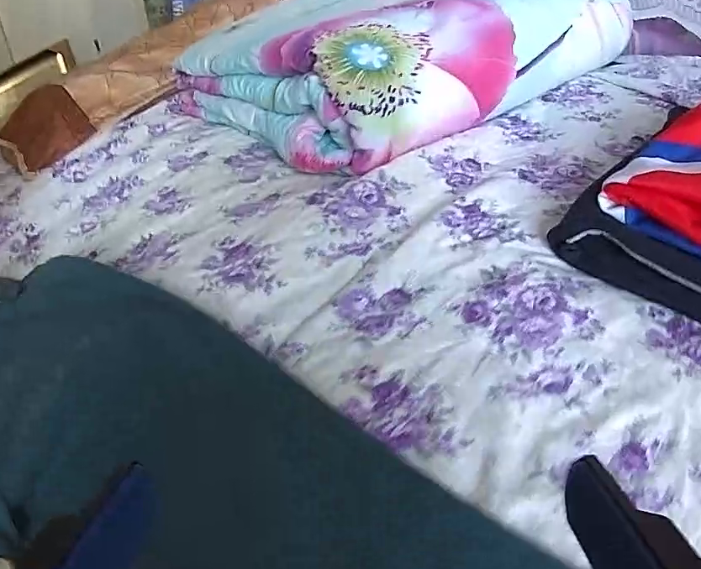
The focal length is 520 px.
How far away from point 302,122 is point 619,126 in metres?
0.288

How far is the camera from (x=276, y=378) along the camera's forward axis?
0.830ft

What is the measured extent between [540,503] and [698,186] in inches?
7.94

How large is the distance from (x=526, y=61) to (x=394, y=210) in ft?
0.680

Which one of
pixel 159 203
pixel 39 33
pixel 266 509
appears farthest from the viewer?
pixel 39 33

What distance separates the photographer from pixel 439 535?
0.181m

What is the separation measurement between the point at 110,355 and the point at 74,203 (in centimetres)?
29.6

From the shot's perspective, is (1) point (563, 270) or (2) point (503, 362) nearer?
(2) point (503, 362)

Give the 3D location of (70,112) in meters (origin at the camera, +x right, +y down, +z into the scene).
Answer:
(-0.400, -0.251, 0.633)

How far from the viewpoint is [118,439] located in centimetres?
23.0

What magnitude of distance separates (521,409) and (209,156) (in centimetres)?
39.9

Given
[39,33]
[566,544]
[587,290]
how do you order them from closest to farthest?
[566,544], [587,290], [39,33]

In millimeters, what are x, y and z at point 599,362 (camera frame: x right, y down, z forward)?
(123, 37, 231)

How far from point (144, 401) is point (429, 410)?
14.4 cm

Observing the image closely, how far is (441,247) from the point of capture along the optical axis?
1.069 ft

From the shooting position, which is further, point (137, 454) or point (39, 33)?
point (39, 33)

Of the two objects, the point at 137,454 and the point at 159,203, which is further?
the point at 159,203

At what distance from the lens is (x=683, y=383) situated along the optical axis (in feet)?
0.680

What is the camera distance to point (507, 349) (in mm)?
253

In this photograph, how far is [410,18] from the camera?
0.394 meters

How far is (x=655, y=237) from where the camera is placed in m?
0.255

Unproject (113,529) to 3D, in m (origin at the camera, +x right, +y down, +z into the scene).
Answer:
(-0.046, 0.046, 0.083)

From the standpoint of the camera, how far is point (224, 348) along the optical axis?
0.269 metres
